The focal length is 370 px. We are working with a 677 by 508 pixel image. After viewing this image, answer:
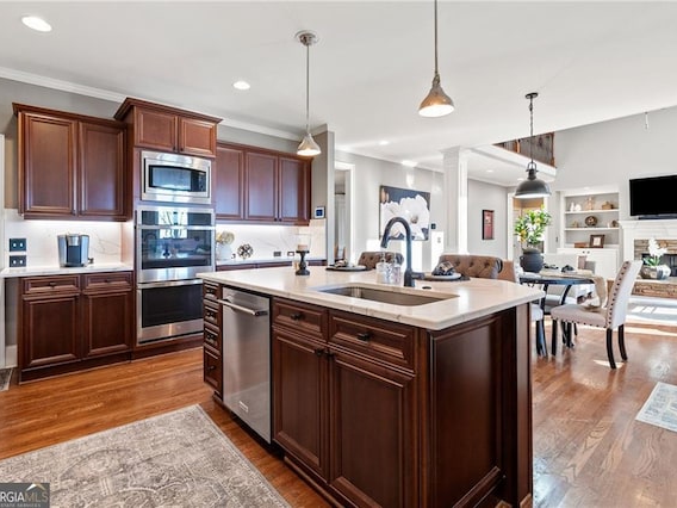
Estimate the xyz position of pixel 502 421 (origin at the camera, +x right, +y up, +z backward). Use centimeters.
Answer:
(71, -73, -156)

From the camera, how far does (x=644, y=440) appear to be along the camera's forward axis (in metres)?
2.05

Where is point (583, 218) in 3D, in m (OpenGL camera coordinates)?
(6.01, 0.86, -8.73)

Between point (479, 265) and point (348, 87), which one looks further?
point (348, 87)

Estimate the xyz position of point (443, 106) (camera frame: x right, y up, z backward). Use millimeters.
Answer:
(610, 847, -2089)

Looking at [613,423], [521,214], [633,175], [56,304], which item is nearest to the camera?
[613,423]

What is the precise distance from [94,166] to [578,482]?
440 centimetres

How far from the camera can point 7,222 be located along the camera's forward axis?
135 inches

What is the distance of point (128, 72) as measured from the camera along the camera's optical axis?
340 centimetres

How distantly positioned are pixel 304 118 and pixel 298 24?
2.11 meters

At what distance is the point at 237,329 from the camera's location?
2258 millimetres

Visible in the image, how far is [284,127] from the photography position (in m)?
5.07

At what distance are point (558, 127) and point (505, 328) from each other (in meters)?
4.48

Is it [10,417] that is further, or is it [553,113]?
[553,113]

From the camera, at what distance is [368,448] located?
1402 mm

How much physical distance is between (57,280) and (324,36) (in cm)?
298

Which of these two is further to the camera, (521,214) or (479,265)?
(521,214)

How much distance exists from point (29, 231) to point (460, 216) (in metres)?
5.38

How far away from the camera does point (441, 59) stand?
3.04 metres

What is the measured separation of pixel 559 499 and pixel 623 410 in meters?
1.23

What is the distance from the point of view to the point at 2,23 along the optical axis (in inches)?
105

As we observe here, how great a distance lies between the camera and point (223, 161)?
452cm

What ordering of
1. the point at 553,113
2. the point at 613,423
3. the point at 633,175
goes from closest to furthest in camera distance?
the point at 613,423 < the point at 553,113 < the point at 633,175
